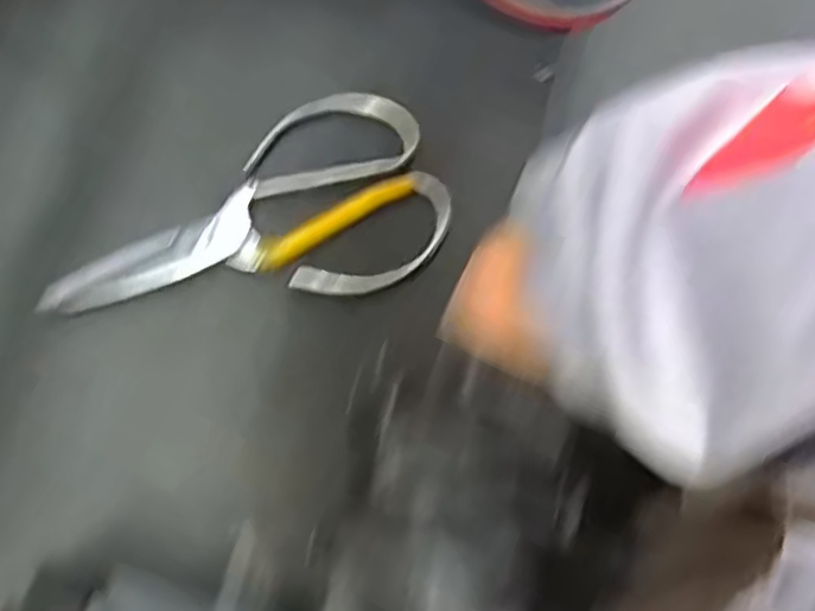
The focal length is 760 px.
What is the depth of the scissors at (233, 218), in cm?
39.2
